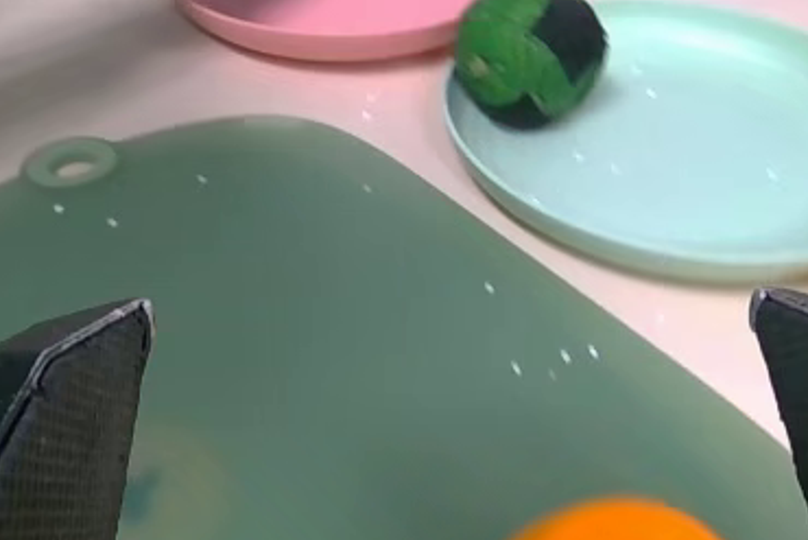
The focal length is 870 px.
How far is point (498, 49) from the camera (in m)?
0.343
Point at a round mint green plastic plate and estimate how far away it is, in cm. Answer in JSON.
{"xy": [737, 151], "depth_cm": 35.4}
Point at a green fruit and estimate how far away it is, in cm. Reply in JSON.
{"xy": [531, 42], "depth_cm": 34.3}
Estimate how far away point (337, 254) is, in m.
0.308
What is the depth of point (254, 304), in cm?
28.8
